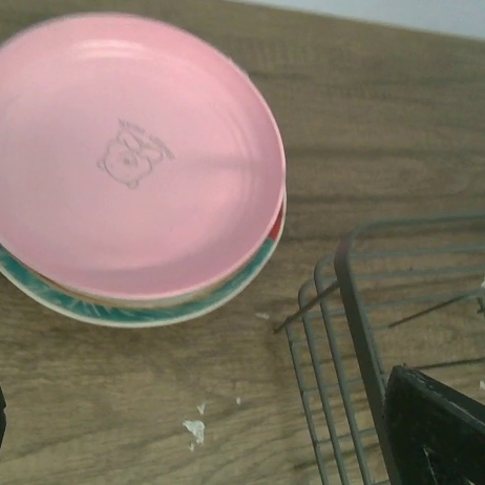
<question>Is the robot's tool lined up with the pink plate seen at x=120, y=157, allowing 0.02 metres of error? (Y/N)</question>
<answer>N</answer>
<question>If I'm looking through this camera, how far away is the pink plate? A rough figure will do.</question>
<answer>It's roughly 0.27 metres from the lens.</answer>
